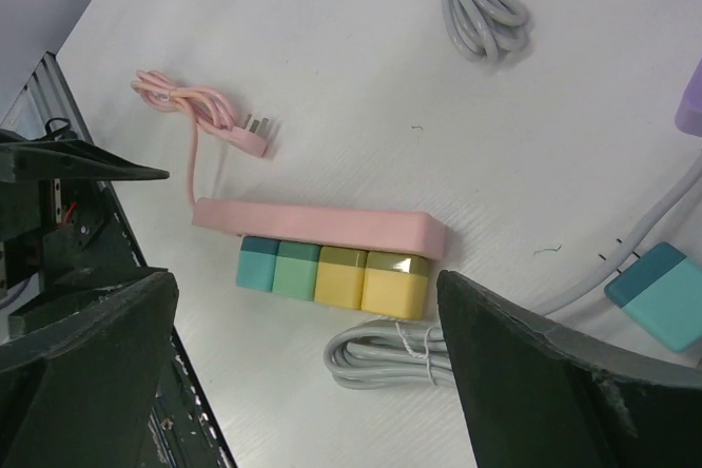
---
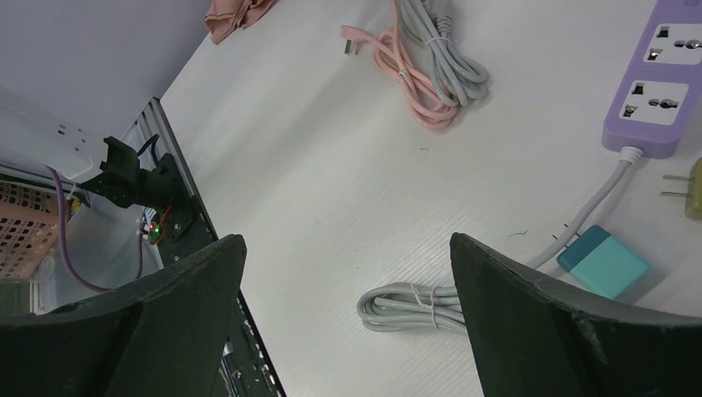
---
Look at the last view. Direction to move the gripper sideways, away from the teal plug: left.
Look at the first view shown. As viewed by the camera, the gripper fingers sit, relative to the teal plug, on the left.
